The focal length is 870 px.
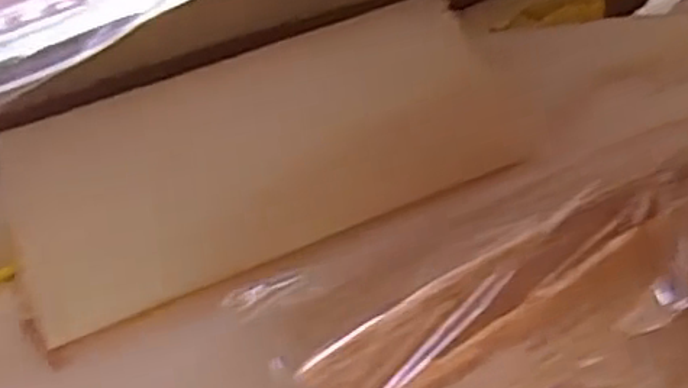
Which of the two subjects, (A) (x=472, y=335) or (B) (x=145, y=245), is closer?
(A) (x=472, y=335)

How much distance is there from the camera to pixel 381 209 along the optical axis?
0.38m

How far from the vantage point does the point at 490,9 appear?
437mm

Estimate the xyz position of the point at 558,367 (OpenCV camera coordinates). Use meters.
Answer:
(0.069, 0.056, 0.282)

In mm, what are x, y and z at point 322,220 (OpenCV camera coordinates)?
(-9, 12, 376)

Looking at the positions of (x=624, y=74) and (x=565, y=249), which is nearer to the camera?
(x=565, y=249)

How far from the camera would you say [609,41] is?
43.5cm

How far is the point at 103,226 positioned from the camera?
36.8cm

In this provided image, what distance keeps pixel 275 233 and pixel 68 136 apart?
0.330 feet

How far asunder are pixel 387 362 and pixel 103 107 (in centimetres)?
18.5

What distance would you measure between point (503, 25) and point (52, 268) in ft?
0.79

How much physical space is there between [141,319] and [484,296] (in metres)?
0.14

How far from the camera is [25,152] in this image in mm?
377

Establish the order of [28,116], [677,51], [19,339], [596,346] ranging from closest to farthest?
[596,346] → [19,339] → [28,116] → [677,51]

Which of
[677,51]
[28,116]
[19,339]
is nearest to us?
[19,339]

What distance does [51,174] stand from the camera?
37.5 centimetres

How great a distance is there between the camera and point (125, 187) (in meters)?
0.37

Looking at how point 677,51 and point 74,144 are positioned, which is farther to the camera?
point 677,51

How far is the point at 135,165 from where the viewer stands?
376mm

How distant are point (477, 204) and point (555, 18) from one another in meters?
0.12

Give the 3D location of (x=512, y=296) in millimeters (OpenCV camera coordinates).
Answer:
(57, 35, 295)

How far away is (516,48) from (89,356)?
0.24 m

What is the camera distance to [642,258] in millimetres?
302
